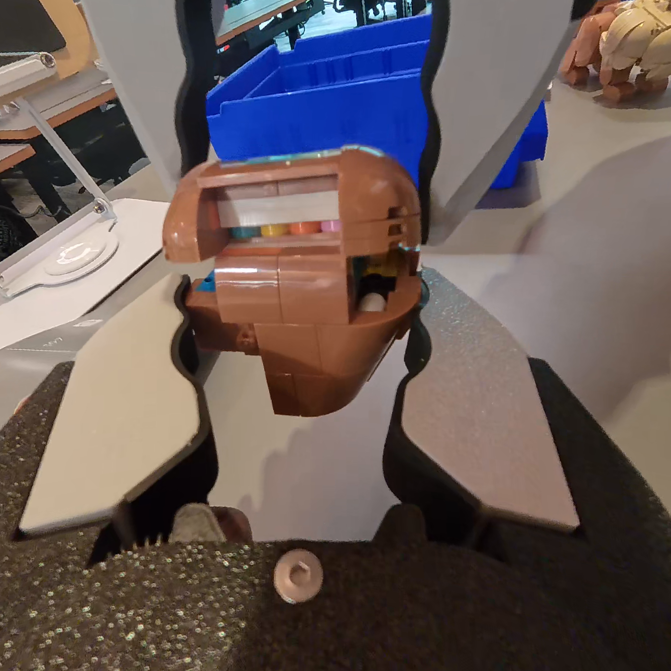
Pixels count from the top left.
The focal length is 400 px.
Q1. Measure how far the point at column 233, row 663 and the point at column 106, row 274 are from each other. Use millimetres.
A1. Approximately 386 mm

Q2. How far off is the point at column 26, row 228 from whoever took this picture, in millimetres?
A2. Approximately 1542 mm

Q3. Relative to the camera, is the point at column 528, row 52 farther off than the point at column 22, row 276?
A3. No

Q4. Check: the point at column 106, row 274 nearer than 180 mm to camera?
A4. No

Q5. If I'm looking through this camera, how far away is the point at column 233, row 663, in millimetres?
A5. Approximately 46 mm

